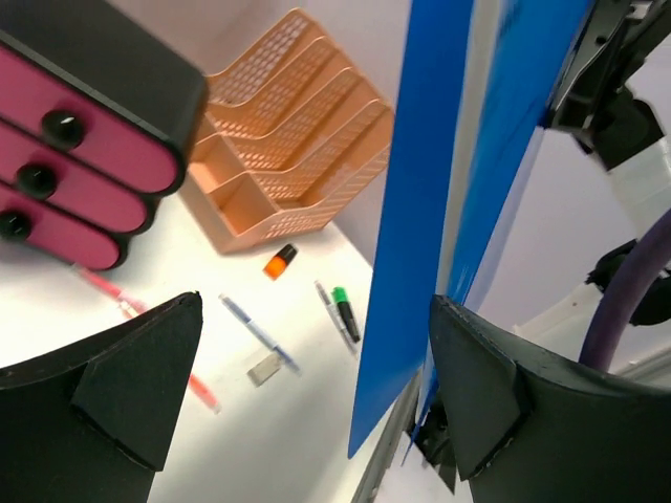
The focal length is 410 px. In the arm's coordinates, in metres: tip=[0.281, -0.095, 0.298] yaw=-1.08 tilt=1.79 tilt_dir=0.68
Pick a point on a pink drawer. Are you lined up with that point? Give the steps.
Pink drawer: pixel (85, 194)
Going straight down, the gripper lands: below the image
Gap right in the image ≈ -0.122 m
Gap up in the image ≈ 0.219 m
Image right, in the arm's axes = (cos(yaw), sin(yaw)) = (cos(-1.08), sin(-1.08)) = (0.471, -0.882)
Image up, in the arm's axes = (-sin(yaw), cos(yaw)) = (0.882, 0.471)
Move = gap right × image right + gap up × image up = -0.122 × (0.471, -0.882) + 0.219 × (0.882, 0.471) = (0.136, 0.211) m
Target = tip + move = (0.281, -0.095) + (0.136, 0.211) = (0.417, 0.116) m
Length of the move = √(0.136² + 0.211²) = 0.251 m
Lined up (within 0.02 m)? 0.251 ≥ 0.02, so no
